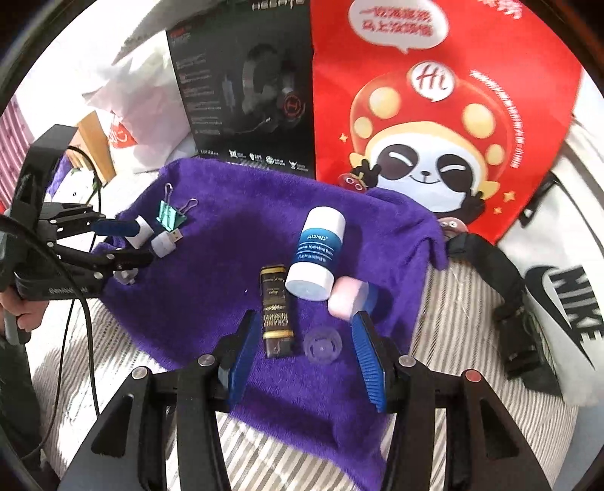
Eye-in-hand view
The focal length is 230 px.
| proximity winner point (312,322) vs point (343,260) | point (312,322) |
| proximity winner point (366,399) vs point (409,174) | point (366,399) |
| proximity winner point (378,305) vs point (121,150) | point (378,305) |
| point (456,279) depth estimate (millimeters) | 200 |
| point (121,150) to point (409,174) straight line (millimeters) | 427 |
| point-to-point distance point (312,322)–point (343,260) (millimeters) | 65 |
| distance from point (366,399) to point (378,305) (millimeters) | 78 |
